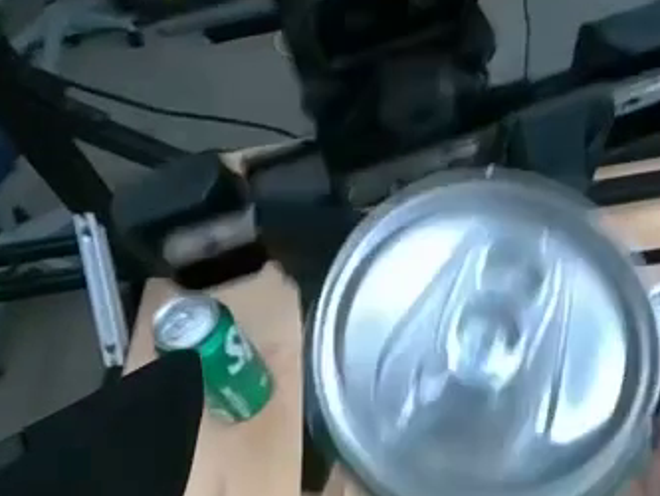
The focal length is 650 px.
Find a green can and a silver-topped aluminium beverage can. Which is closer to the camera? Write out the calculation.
Green can: at (193, 324), depth ~ 49.2 cm
Silver-topped aluminium beverage can: at (484, 352), depth ~ 9.8 cm
Compare the depths: 9.8 < 49.2
Closer to the camera: silver-topped aluminium beverage can
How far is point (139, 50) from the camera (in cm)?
273.0
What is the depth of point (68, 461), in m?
0.068
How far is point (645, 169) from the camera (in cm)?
65.0
